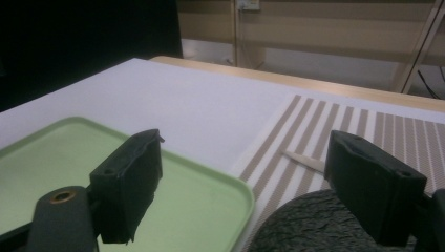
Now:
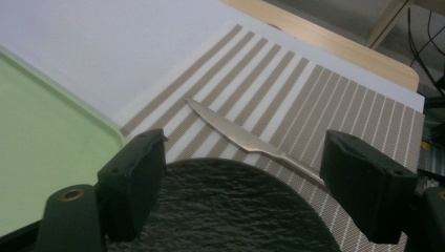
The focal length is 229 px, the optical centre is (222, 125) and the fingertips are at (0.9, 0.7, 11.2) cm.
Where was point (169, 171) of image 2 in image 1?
[298, 206]
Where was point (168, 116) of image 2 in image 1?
[271, 166]
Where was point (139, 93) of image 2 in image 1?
[240, 153]
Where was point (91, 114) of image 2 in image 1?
[213, 171]
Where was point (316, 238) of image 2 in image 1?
out of view
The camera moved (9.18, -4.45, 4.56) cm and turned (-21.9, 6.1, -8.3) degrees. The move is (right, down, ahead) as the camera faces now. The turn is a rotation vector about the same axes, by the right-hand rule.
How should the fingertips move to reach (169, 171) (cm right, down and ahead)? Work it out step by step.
In image 1: (298, 206)
Lens distortion: small
With the camera's turn undone = (298, 206) rotated by (21.9, -6.1, 8.3) degrees = (263, 122)
Shift in x = 263 - 169 = 94 px
Pixels from centre = 263 - 222 = 41 px
Depth = (focal length · move right - pixels from centre · move ahead) / shift = (229 · 9.18 - 41 · 4.56) / 94 = (2102.22 - 186.96) / 94 = 1915.26 / 94 = 20.4 cm
Right of the camera = (x - centre x) · depth / focal length = (169 - 222) · 20.4 / 229 = -4.7 cm
Down from the camera = (y - centre y) · depth / focal length = (171 - 125) · 20.4 / 229 = 4.1 cm
Offset = (right, down, depth) - fingertips = (-4.7, 4.1, 20.4) - (0.9, 0.7, 11.2) = (-5.6, 3.4, 9.2) cm
Would the fingertips close on that exact spot? no
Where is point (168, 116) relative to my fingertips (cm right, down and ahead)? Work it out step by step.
In image 1: (271, 166)
Lens distortion: small
With the camera's turn undone = (271, 166) rotated by (21.9, -6.1, 8.3) degrees = (246, 82)
Shift in x = 246 - 168 = 78 px
Pixels from centre = 246 - 222 = 24 px
Depth = (focal length · move right - pixels from centre · move ahead) / shift = (229 · 9.18 - 24 · 4.56) / 78 = (2102.22 - 109.44) / 78 = 1992.78 / 78 = 25.5 cm
Right of the camera = (x - centre x) · depth / focal length = (168 - 222) · 25.5 / 229 = -6.0 cm
Down from the camera = (y - centre y) · depth / focal length = (116 - 125) · 25.5 / 229 = -1.0 cm
Offset = (right, down, depth) - fingertips = (-6.0, -1.0, 25.5) - (0.9, 0.7, 11.2) = (-6.9, -1.7, 14.3) cm
Would the fingertips close on that exact spot? no
